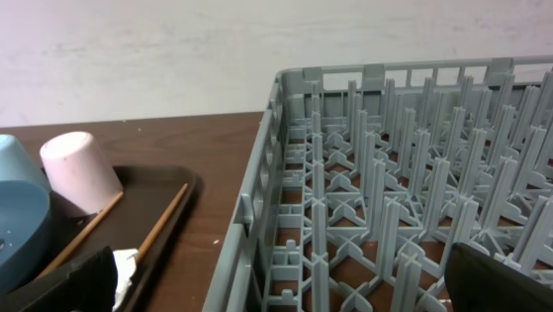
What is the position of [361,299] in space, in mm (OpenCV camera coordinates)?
(68, 114, 254)

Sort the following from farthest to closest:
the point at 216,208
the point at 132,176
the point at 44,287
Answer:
the point at 132,176 → the point at 216,208 → the point at 44,287

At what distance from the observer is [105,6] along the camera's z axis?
53.6cm

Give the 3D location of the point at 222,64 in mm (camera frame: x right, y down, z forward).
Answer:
(-96, -162, 573)

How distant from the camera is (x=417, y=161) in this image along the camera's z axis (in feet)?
1.122

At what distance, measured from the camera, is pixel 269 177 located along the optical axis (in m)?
0.312

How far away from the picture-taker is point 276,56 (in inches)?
22.05

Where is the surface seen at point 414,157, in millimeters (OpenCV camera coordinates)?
(151, 2, 349)

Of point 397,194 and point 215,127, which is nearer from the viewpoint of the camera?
point 397,194

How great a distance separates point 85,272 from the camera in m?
0.078

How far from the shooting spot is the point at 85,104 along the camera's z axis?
628 mm

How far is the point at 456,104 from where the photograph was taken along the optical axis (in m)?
0.448

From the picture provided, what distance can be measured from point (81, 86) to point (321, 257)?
0.599 meters

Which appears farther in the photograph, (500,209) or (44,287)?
(500,209)

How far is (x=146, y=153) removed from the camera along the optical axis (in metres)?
0.514

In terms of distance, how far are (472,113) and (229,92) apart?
15.74 inches

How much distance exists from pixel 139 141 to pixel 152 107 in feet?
0.316

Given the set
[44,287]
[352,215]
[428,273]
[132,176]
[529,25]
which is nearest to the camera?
[44,287]

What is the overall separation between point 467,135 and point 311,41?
0.935 feet

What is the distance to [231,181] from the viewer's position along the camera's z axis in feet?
1.393

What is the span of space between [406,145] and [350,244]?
0.162 meters

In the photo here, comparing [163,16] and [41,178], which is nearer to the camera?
[41,178]

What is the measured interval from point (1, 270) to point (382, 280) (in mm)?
323
